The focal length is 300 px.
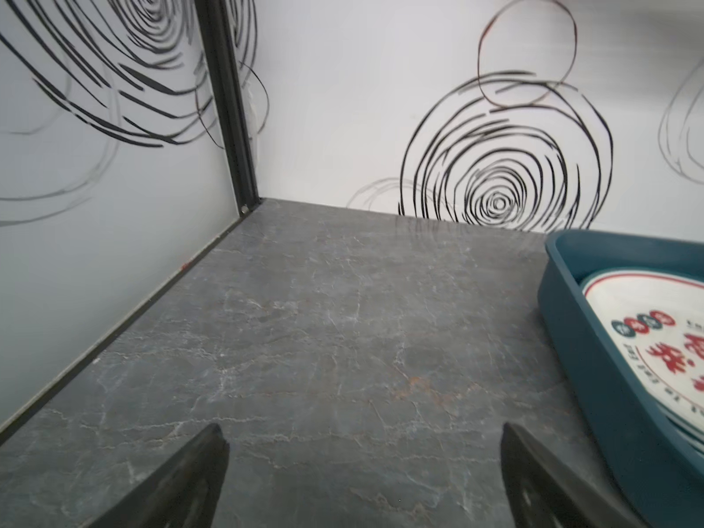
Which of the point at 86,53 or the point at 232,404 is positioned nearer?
the point at 232,404

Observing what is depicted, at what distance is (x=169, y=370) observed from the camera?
24.6 cm

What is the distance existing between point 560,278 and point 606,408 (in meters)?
0.094

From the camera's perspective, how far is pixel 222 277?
341 mm

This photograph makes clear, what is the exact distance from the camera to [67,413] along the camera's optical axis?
21.8 centimetres

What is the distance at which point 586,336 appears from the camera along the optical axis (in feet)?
0.639

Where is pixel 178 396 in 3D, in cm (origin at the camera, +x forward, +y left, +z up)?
(22.8, 13.0, -9.4)

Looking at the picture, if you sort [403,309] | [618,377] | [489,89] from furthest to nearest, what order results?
[489,89] → [403,309] → [618,377]

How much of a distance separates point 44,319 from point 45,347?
0.023 metres

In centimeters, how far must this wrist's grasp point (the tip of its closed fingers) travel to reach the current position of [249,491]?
13.2

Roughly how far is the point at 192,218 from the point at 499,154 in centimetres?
46.8

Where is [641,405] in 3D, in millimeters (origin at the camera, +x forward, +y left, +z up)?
(143, -149, -67)

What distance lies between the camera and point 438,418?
0.702 ft

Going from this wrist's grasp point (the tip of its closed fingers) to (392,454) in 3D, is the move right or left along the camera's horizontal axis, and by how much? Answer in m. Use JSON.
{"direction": "right", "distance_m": 0.024}

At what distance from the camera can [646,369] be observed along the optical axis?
0.213m

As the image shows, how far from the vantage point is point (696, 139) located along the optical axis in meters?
0.382

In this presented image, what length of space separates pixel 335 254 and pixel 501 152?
0.988 feet

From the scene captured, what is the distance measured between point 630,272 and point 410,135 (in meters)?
0.329

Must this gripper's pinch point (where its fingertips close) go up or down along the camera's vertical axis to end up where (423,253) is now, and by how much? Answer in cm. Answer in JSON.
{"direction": "up", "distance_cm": 6.5}

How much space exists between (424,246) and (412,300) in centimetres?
10.8

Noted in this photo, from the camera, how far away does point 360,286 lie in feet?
1.092

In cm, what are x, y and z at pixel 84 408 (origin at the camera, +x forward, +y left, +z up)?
(22.1, 19.3, -9.7)

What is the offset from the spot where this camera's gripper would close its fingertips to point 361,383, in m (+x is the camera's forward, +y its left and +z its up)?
(0.143, -0.005, -0.038)

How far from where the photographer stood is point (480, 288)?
331mm

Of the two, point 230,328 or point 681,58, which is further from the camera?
point 681,58

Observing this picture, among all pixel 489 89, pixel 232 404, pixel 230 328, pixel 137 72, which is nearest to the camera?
pixel 232 404

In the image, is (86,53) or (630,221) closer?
(86,53)
